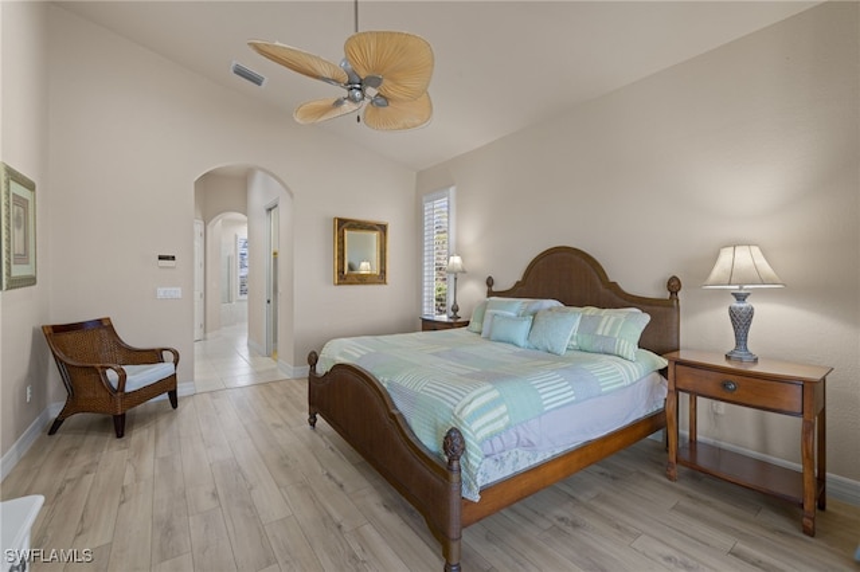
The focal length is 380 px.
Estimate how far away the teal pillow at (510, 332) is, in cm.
321.3
